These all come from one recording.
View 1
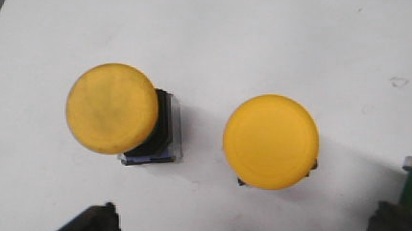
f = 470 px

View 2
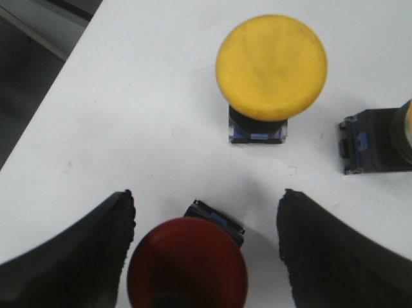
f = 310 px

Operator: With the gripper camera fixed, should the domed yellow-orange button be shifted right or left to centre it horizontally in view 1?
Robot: Left
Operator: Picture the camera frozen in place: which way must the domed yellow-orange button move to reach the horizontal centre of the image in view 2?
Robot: Left
